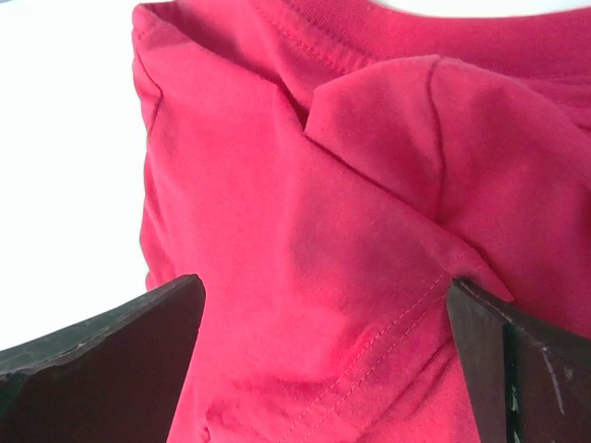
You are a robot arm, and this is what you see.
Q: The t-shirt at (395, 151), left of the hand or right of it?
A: Right.
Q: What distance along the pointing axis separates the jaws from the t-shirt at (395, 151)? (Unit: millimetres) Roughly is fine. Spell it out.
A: Thirty-four millimetres.
